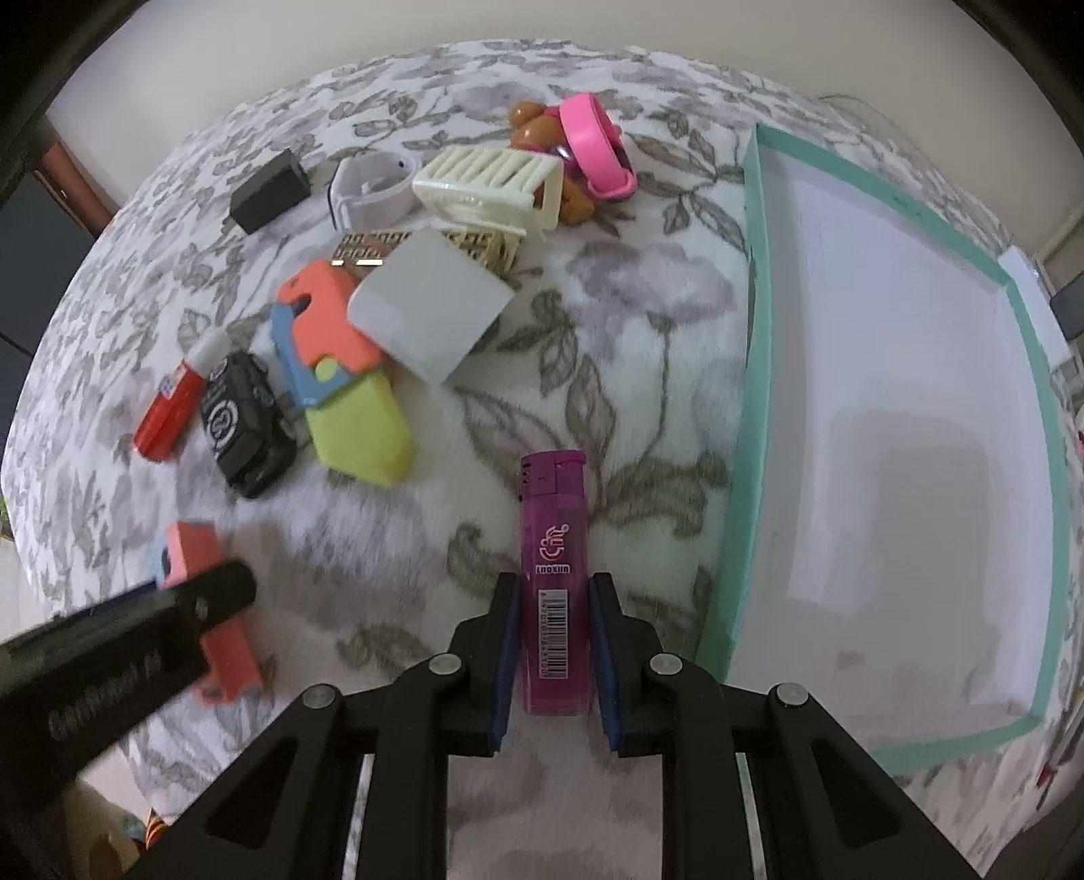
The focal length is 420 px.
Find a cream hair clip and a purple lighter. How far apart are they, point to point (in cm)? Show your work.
Cream hair clip: at (488, 182), depth ≈ 11.8 cm
Purple lighter: at (553, 514), depth ≈ 11.7 cm
Offset across the image ≈ 11.5 cm
Depth offset = 11.8 - 11.7 = 0.1 cm
Total distance = √(offset across the image² + depth offset²) = √(11.5² + 0.1²) = 11.5 cm
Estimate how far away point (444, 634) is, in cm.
12.3
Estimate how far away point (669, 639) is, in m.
0.120
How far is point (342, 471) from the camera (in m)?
0.131
